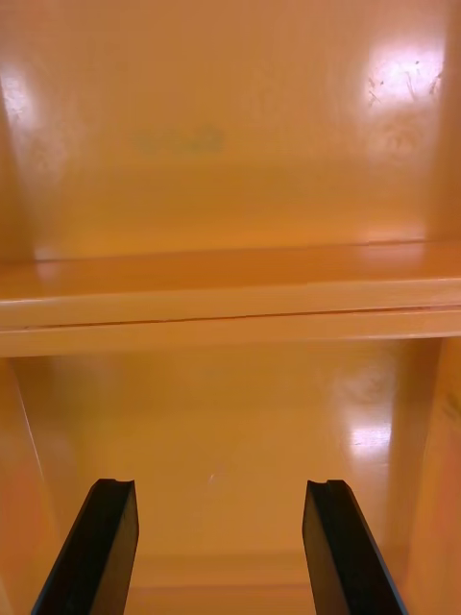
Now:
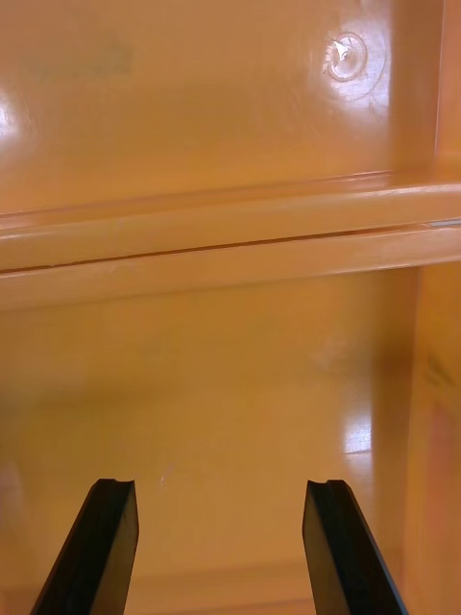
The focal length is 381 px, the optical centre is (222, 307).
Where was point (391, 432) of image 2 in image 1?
[408, 452]
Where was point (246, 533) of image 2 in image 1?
[276, 529]
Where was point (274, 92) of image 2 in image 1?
[331, 168]
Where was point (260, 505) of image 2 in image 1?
[290, 507]
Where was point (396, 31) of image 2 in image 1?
[441, 121]
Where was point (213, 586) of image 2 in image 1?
[244, 571]
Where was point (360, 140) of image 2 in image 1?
[403, 210]
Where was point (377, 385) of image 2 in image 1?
[400, 412]
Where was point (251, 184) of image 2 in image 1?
[305, 243]
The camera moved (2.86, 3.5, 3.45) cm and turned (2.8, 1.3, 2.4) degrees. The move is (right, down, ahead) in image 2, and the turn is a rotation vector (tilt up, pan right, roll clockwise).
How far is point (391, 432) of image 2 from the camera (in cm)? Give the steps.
In image 1: (408, 452)
Lens distortion: small
Without the rotation = (408, 452) rotated by (-2.8, -1.3, -2.4) degrees = (407, 464)
Disparity in y = 464 - 432 = 32 px
Pixels from centre = 464 - 307 = 157 px
Depth = (focal length × move down - pixels from centre × move ahead) / disparity = (381 × 3.5 - 157 × 3.45) / 32 = (1333.5 - 541.65) / 32 = 791.85 / 32 = 24.7 cm
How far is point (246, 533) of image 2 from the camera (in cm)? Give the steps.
In image 1: (276, 529)
Lens distortion: small
Without the rotation = (276, 529) rotated by (-2.8, -1.3, -2.4) degrees = (279, 552)
Disparity in x = 279 - 246 = 33 px
Pixels from centre = 279 - 222 = 57 px
Depth = (focal length × move right - pixels from centre × move ahead) / disparity = (381 × 2.86 - 57 × 3.45) / 33 = (1089.66 - 196.65) / 33 = 893.01 / 33 = 27.1 cm
